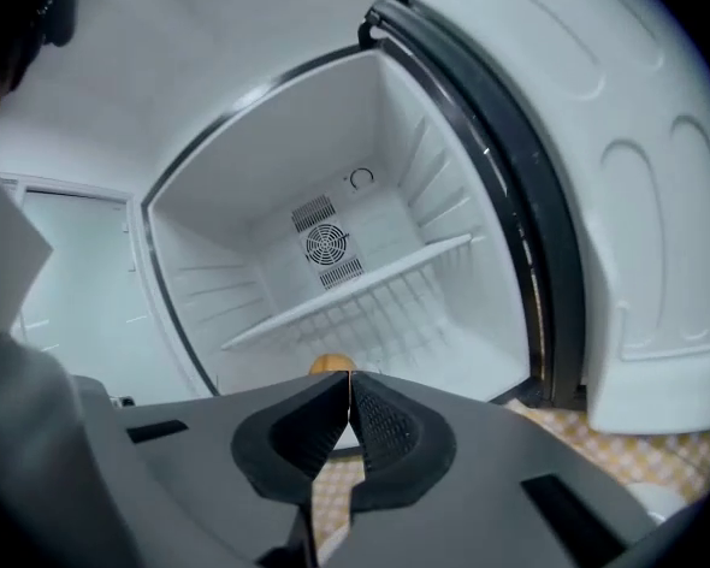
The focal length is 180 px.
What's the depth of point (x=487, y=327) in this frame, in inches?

9 inches.

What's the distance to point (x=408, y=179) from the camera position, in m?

0.26 metres.

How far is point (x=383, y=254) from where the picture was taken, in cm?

35 centimetres.

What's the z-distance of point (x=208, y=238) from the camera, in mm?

272 millimetres.

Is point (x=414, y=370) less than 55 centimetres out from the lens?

Yes.

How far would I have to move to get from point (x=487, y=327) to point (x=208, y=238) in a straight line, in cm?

48 centimetres.

